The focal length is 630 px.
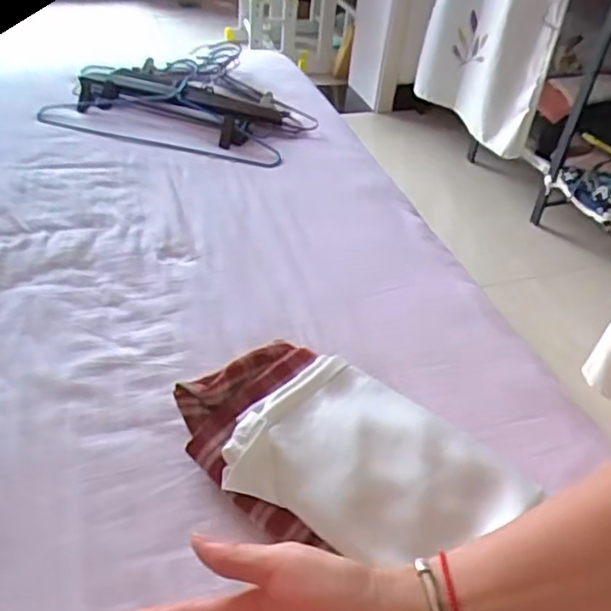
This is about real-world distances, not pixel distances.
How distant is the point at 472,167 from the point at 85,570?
5.420 feet

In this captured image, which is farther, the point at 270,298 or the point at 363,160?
the point at 363,160

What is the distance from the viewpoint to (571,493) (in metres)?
0.291

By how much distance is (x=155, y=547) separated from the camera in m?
0.477

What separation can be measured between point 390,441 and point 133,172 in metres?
0.553

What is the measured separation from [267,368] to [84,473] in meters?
0.177

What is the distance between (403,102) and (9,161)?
1.512 meters

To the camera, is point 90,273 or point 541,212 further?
point 541,212

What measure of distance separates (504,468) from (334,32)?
90.20 inches

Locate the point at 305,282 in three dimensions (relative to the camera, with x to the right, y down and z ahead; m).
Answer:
(0.000, -0.027, 0.722)

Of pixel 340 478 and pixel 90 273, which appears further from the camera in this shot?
pixel 90 273

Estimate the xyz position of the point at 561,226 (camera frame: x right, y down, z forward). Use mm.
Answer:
(679, -210, 1663)

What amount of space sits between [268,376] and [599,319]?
1056 millimetres

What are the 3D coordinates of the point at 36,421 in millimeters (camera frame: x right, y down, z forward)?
(-237, 102, 551)

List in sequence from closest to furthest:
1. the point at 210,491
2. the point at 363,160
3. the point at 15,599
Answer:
the point at 15,599, the point at 210,491, the point at 363,160

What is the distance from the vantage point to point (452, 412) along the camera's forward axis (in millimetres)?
607

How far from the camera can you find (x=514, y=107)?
1.652 meters

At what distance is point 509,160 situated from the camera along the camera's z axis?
5.831ft

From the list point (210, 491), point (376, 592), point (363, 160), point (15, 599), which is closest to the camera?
point (376, 592)

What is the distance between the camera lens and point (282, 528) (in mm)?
476

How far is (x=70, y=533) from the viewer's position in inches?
18.95

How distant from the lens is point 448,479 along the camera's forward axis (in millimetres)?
495

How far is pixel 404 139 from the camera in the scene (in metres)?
1.996
